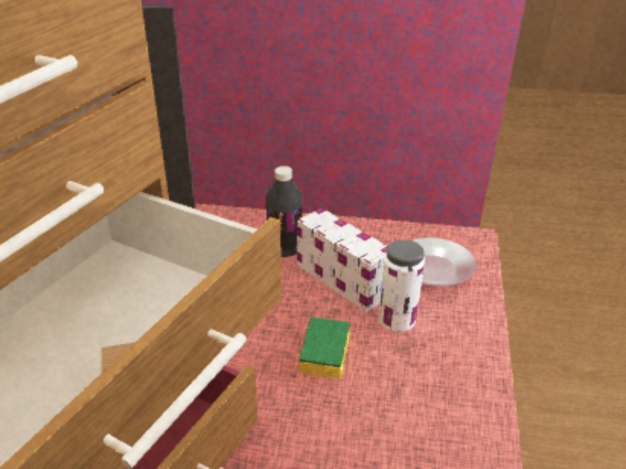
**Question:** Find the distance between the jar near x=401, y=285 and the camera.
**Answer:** 1.019 m

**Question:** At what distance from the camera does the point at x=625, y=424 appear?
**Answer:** 1.975 m

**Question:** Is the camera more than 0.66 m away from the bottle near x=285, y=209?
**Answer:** yes

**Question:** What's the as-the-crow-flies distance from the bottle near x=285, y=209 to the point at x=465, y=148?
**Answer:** 0.570 m

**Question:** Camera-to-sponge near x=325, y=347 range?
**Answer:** 1.001 m

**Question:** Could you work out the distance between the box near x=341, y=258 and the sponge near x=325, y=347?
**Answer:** 0.176 m

